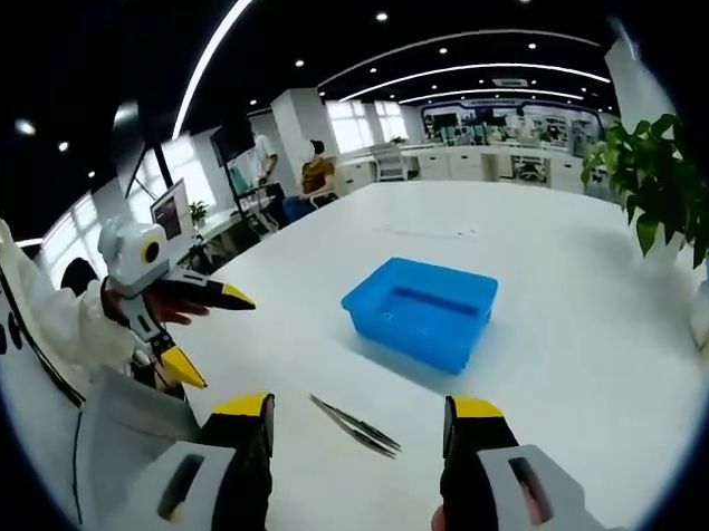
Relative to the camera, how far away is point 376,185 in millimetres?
1154

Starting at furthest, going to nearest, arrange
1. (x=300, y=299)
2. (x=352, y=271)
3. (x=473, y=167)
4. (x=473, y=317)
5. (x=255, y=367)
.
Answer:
1. (x=473, y=167)
2. (x=352, y=271)
3. (x=300, y=299)
4. (x=255, y=367)
5. (x=473, y=317)

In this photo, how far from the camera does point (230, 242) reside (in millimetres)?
2651

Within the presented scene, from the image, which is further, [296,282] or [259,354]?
[296,282]

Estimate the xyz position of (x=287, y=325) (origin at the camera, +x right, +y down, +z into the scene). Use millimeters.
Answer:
(-111, 97, 369)

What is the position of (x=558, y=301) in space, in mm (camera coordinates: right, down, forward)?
(297, 47, 245)

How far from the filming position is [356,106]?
4.58 metres

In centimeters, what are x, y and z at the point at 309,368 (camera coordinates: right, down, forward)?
(-5.8, 13.2, 27.9)

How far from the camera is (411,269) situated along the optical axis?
13.30 inches

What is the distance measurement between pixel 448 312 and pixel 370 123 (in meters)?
5.74

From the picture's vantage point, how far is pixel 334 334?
32.5 cm

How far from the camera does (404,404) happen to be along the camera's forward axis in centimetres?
20.7

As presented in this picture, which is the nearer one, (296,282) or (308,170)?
(296,282)

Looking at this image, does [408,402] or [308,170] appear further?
[308,170]

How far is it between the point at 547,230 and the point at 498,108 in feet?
18.98

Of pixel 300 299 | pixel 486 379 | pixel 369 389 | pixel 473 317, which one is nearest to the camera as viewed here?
pixel 486 379

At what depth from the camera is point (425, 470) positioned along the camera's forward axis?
13.9 centimetres

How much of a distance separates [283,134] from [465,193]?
410.5 centimetres

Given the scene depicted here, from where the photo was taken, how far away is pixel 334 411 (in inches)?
8.59

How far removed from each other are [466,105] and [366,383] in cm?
643.3

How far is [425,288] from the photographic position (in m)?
0.33

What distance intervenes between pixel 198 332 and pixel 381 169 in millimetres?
2771
